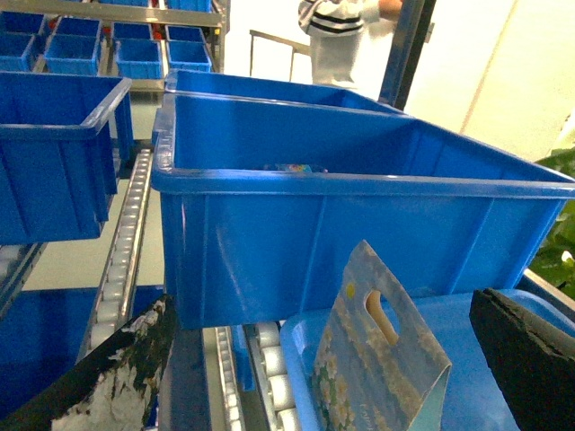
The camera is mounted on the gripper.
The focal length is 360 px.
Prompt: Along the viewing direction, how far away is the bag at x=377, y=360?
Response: Roughly 24 centimeters.

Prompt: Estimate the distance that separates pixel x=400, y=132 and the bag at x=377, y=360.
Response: Approximately 57 centimeters.

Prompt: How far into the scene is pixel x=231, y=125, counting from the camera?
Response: The camera is 60 centimeters from pixel x=231, y=125.

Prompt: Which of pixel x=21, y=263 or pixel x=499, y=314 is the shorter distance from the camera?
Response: Closer: pixel x=499, y=314

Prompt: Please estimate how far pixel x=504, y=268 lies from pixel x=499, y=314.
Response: It comes to 42 centimeters.

